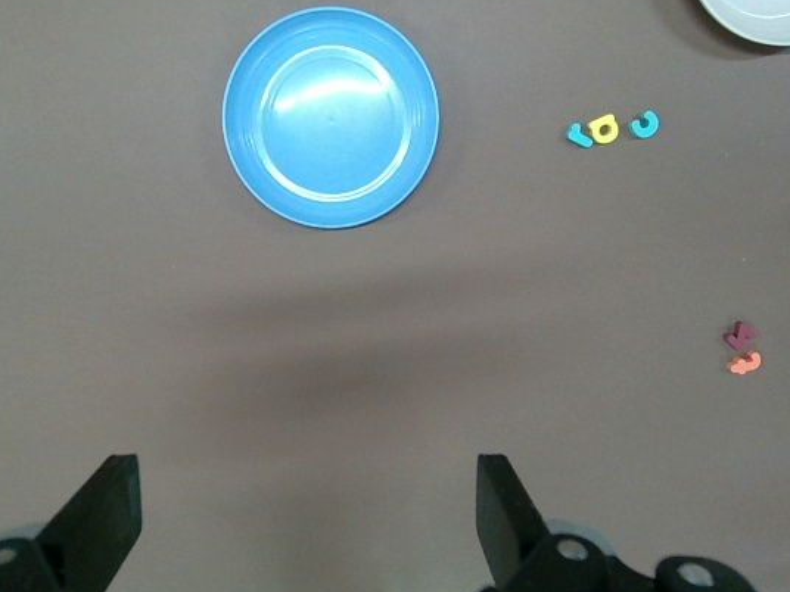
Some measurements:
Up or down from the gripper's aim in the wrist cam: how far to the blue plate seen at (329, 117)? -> 0.155m up
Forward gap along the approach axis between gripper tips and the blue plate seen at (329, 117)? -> 0.389m
